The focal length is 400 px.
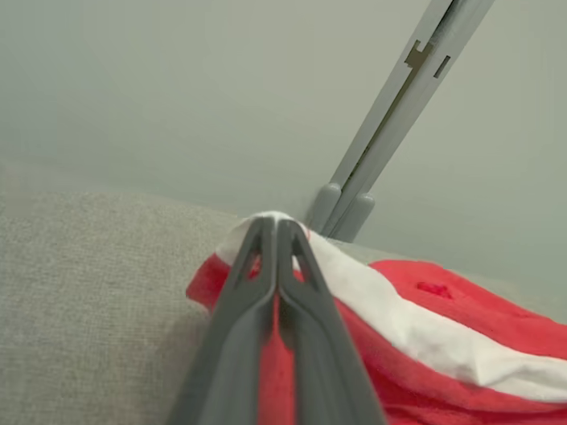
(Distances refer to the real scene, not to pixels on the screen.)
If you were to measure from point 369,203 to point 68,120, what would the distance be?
0.52 meters

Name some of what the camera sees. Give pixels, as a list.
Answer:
- garment (512, 384)

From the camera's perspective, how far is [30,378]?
14.6cm

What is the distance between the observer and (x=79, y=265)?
197 millimetres

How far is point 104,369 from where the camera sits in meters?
0.16

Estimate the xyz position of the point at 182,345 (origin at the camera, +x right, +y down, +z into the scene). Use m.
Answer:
(-0.048, 0.064, 0.186)

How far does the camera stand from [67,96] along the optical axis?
0.55 meters

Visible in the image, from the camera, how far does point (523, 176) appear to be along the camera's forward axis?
2.452 ft

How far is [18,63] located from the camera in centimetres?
50.9

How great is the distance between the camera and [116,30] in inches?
19.92

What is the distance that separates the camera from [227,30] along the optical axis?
0.53 meters

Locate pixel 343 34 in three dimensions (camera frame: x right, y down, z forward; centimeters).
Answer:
(8.5, -25.1, 55.7)

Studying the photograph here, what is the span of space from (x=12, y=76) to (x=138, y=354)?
1.737 ft

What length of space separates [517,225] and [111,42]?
2.681ft

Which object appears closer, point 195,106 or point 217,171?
point 195,106

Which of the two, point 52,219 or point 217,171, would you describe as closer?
point 52,219

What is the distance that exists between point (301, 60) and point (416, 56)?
175mm

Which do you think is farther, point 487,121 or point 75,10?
point 487,121
